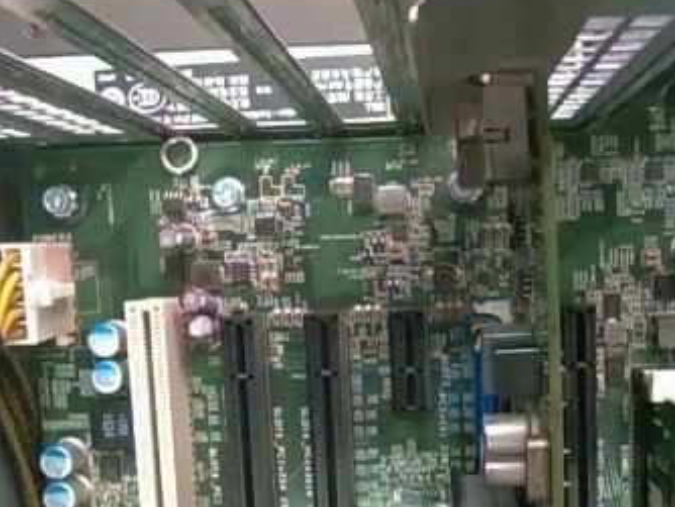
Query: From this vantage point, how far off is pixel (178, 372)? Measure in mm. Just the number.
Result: 200
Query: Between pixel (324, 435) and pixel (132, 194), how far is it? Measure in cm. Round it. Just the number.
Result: 8
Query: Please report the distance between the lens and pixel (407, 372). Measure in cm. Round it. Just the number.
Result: 19
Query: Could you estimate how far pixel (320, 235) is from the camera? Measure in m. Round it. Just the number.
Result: 0.20
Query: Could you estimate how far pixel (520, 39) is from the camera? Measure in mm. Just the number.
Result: 109
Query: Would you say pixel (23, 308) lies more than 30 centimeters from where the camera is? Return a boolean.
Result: False
